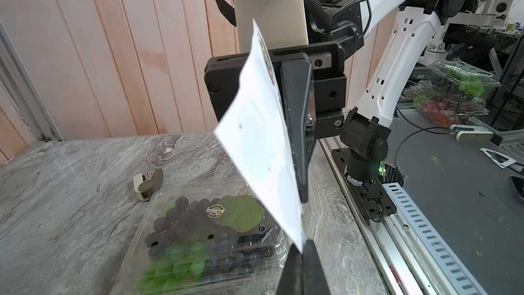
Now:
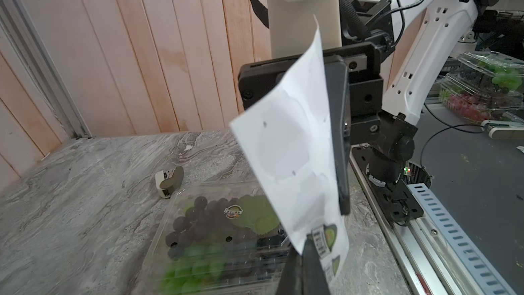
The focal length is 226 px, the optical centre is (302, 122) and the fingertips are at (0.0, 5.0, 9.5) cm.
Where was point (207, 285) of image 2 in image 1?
[188, 282]
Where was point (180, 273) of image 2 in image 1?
[161, 271]
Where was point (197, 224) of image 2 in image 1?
[178, 224]
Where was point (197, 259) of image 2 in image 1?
[179, 257]
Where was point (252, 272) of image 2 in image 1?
[233, 267]
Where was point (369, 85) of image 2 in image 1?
[333, 83]
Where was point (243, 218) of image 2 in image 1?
[224, 217]
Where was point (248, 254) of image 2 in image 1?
[229, 251]
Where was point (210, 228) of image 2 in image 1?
[192, 227]
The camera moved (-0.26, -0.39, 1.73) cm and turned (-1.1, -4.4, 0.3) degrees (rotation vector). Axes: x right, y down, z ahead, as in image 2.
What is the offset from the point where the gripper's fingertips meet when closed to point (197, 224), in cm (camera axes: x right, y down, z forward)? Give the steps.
Same point in image 1: (178, 224)
Lens distortion: small
Without the rotation = (178, 224) rotated by (1.1, 4.4, -0.3) degrees = (201, 216)
Shift in y = 216 - 224 = -8 px, too small to triangulate
Depth by eye ≈ 29.7 cm
Right of the camera ≈ -13.8 cm
Down from the camera ≈ 12.5 cm
From the fingertips = (right, down, depth) - fingertips = (-13.8, 12.5, 29.7) - (0.0, 5.0, 9.5) = (-13.8, 7.5, 20.2) cm
Would the fingertips close on that exact spot? no
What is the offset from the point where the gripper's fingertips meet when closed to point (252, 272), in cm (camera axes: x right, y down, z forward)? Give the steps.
Same point in image 1: (233, 267)
Lens distortion: small, but non-square pixels can throw off triangulation
Depth by eye ≈ 27.6 cm
Right of the camera ≈ -6.2 cm
Down from the camera ≈ 17.1 cm
From the fingertips = (right, down, depth) - fingertips = (-6.2, 17.1, 27.6) - (0.0, 5.0, 9.5) = (-6.2, 12.1, 18.1) cm
Would the fingertips close on that exact spot? no
